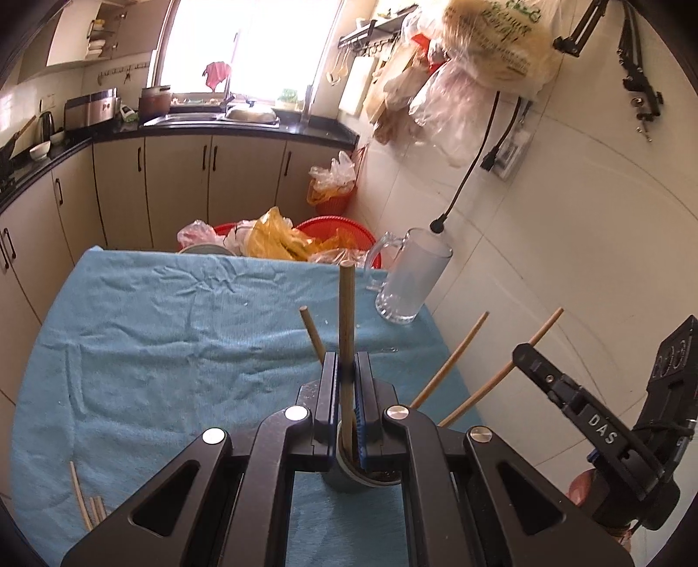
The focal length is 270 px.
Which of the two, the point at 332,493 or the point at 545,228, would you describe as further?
the point at 545,228

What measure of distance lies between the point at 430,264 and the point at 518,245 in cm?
20.8

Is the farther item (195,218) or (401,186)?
(195,218)

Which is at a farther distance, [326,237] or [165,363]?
[326,237]

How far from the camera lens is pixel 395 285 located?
16.92 inches

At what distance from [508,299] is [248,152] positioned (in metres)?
1.229

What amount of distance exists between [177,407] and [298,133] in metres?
1.234

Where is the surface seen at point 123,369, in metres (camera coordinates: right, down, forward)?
(-0.285, 0.101, 0.243)

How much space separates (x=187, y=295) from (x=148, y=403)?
18.4 centimetres

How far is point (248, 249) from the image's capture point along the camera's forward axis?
737mm

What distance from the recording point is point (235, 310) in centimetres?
37.8

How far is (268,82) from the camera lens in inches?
50.70

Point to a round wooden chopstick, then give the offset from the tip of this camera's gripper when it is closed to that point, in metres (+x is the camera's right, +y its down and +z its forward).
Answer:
[347,314], offset (0.000, -0.025, -0.024)

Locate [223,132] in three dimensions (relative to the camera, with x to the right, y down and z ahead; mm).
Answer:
(-578, -739, 997)

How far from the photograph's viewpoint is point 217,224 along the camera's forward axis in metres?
1.318

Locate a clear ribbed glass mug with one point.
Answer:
[408, 279]

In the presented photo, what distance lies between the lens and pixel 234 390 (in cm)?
29.0

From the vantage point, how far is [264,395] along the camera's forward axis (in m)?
0.298

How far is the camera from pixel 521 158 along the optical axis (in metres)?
0.395
